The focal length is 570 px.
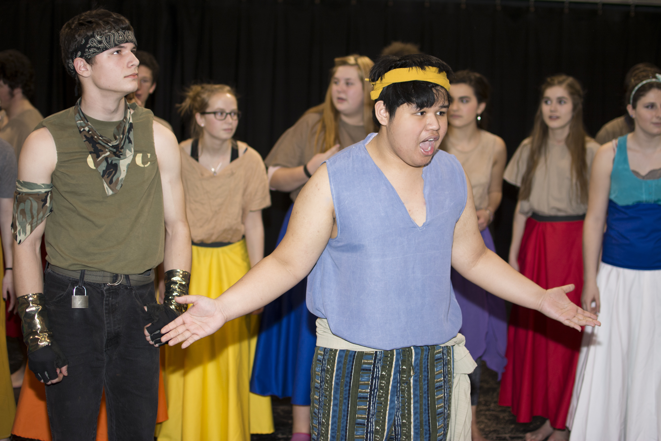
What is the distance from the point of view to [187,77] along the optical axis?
16.4 feet

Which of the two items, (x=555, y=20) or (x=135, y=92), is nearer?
(x=135, y=92)

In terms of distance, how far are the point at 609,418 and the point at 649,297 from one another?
581mm

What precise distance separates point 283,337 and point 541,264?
1.47 m

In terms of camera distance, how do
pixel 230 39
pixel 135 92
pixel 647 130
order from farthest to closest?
pixel 230 39, pixel 135 92, pixel 647 130

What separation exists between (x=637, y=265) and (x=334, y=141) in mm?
1538

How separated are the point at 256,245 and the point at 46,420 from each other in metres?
1.21

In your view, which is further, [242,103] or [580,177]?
[242,103]

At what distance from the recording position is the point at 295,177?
2873mm

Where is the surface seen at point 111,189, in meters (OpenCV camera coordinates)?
(-0.69, -0.10, 1.80)

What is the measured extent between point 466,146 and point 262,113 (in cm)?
243

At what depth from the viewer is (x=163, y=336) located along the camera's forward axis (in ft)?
5.22

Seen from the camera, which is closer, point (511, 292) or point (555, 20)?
point (511, 292)

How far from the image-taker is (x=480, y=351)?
2904 millimetres

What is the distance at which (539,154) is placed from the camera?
3248 millimetres

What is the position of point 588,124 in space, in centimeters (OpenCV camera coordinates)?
(251, -94, 558)

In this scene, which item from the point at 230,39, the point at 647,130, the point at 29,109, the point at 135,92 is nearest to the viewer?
the point at 647,130

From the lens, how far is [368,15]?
510 centimetres

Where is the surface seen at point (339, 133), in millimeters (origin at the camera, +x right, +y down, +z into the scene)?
(48, -444, 2928)

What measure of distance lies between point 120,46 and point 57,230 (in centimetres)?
61

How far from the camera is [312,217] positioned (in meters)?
1.59

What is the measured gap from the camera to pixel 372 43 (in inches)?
202

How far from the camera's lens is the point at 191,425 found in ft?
8.77
